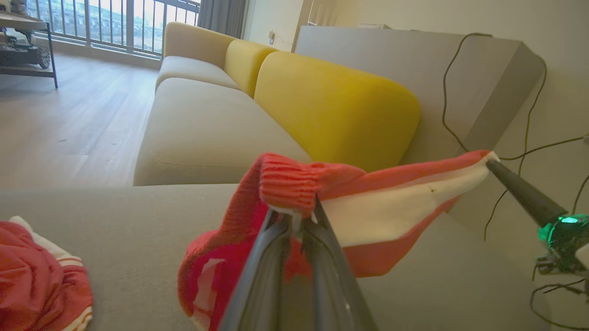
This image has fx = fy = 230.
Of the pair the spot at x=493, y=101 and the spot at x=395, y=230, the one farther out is the spot at x=493, y=101.
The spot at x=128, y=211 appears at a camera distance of 35 centimeters.
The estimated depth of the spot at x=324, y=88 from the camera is 87 centimeters.
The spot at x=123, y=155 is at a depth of 108 centimeters.
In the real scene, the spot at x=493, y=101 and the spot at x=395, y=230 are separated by 81 centimeters, point to point.
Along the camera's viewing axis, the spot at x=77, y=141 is 107 centimeters out.
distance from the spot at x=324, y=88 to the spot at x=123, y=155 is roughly 99 centimeters
